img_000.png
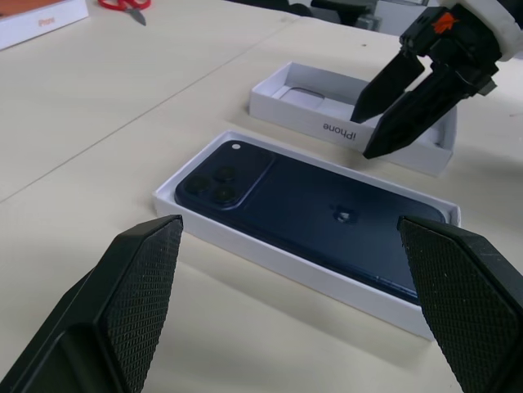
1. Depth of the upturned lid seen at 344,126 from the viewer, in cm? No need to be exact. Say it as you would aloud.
Twenty-eight centimetres.
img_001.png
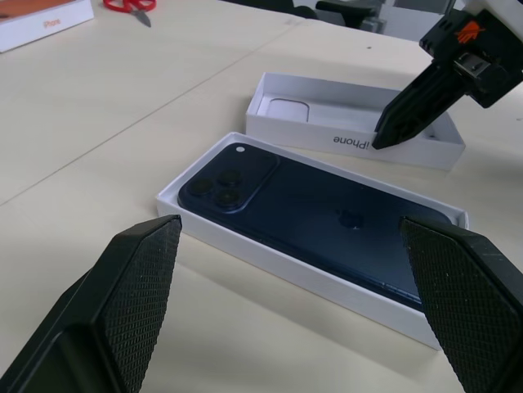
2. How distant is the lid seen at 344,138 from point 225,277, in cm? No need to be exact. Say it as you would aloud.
Sixteen centimetres.
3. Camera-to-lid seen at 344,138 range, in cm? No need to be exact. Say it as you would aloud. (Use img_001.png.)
Twenty-seven centimetres.
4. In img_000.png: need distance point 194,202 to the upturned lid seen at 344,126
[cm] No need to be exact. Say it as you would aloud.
Fifteen centimetres.
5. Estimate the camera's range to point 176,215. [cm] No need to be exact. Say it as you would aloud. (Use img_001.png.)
Ten centimetres.
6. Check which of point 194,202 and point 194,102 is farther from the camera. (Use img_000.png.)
Point 194,102.
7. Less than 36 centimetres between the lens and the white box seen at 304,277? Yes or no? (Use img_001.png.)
Yes.
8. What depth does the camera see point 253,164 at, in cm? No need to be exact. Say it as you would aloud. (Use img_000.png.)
Twenty-three centimetres.
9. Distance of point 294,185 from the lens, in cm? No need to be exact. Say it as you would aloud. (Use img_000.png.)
Twenty-two centimetres.
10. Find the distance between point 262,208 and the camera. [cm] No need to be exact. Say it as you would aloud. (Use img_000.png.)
Twenty centimetres.
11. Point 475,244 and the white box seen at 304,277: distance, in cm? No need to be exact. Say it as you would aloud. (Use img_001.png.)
Eleven centimetres.
